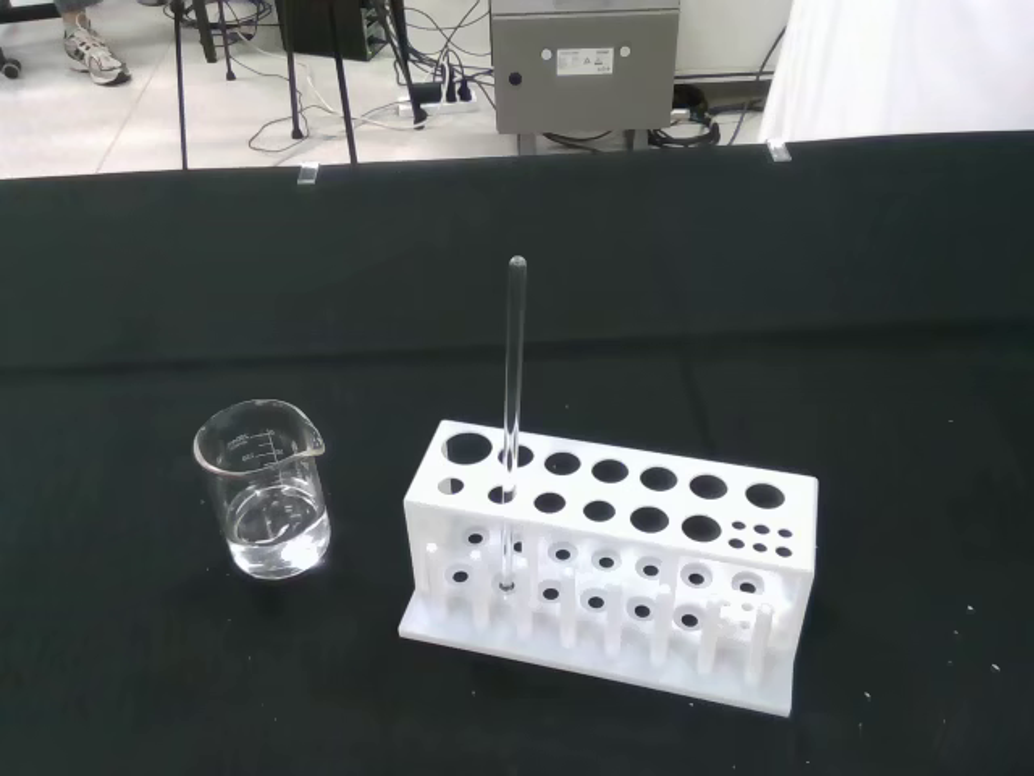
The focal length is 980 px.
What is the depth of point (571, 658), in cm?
57.6
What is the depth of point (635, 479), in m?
0.57
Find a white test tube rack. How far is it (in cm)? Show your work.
Location: (622, 558)
Endpoints: (407, 527), (808, 598)
Size in the image = √((808 - 407)² + (598 - 527)²) = 407 px
Actual size ≈ 22.7 cm
Distance from the camera = focal length · actual size / size in the image = 980 · 22.7 / 407 = 54.7 cm
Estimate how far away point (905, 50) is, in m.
1.48
